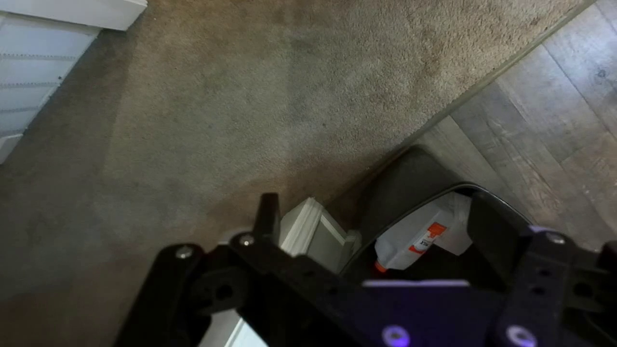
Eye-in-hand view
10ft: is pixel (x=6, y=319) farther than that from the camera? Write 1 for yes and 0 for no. 0
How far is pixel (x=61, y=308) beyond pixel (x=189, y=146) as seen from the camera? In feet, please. 0.9ft
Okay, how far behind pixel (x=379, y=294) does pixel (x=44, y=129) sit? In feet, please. 4.1ft
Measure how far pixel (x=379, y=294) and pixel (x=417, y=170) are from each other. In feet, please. 2.4ft
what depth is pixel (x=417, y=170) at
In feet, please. 2.6ft
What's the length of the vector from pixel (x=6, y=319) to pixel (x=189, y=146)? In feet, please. 4.1ft
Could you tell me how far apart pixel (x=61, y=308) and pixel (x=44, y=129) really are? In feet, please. 2.6ft
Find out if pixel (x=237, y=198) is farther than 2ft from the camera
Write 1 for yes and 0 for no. 1
